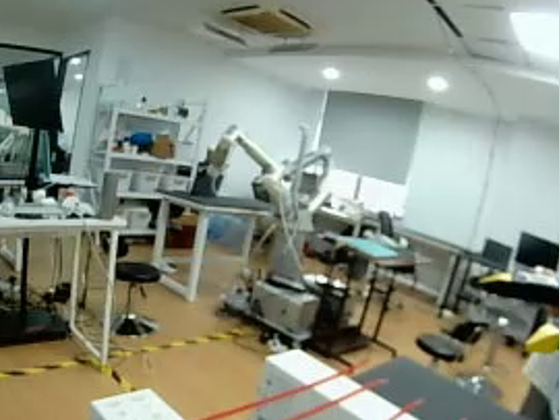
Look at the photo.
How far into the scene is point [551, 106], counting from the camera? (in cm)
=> 382.6 cm
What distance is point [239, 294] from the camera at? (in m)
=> 3.177 m
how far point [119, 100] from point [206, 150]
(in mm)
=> 1321 mm
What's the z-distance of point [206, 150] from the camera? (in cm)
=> 549.9 cm
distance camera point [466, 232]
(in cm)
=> 515.8 cm
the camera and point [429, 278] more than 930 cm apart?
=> no
